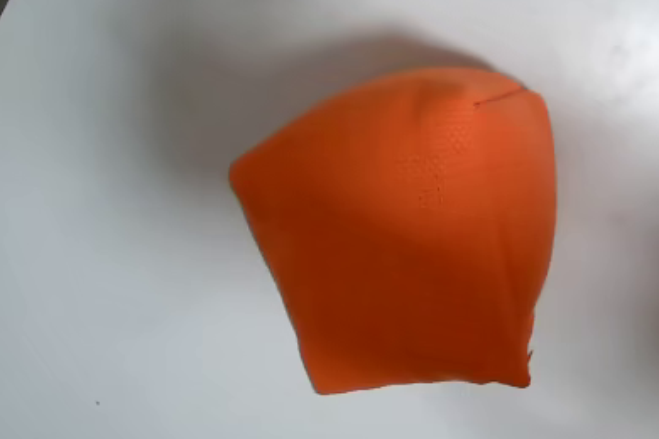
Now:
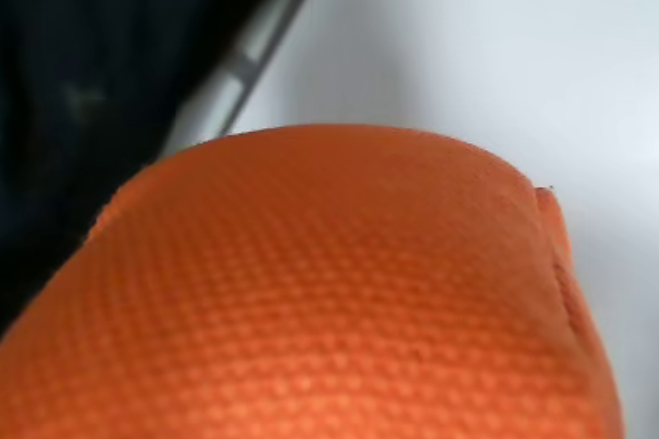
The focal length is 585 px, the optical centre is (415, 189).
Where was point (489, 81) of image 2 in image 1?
out of view
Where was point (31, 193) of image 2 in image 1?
out of view
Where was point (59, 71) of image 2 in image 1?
out of view
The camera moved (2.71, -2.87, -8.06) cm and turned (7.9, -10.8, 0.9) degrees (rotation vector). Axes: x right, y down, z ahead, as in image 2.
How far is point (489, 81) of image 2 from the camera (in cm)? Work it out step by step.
In image 1: out of view, so can't triangulate
Depth by eye ≈ 23.4 cm
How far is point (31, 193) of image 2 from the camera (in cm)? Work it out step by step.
In image 1: out of view, so can't triangulate
Depth by eye ≈ 36.5 cm
